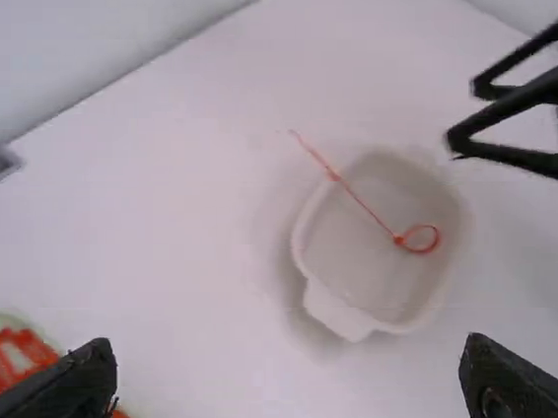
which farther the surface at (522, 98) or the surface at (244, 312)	The surface at (244, 312).
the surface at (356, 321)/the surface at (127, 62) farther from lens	The surface at (127, 62).
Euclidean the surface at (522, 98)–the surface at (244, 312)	25.0 cm.
